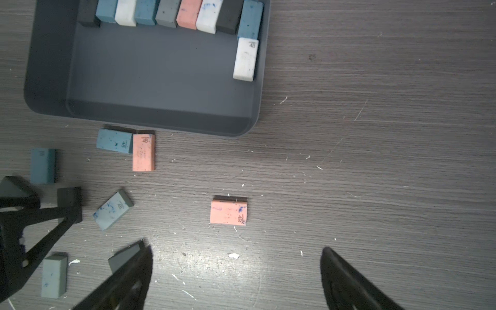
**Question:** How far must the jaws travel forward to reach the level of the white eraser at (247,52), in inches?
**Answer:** 7.0 inches.

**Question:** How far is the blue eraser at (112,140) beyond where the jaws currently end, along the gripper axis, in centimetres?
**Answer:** 14.2 centimetres.

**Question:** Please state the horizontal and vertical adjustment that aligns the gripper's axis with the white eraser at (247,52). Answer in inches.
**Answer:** Right 0.2 inches, up 3.9 inches.

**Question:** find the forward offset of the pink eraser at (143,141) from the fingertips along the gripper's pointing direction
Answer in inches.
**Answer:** 5.5 inches.

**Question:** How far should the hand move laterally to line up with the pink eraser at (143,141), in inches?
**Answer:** Left 4.9 inches.

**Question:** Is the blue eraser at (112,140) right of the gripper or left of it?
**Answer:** Left.

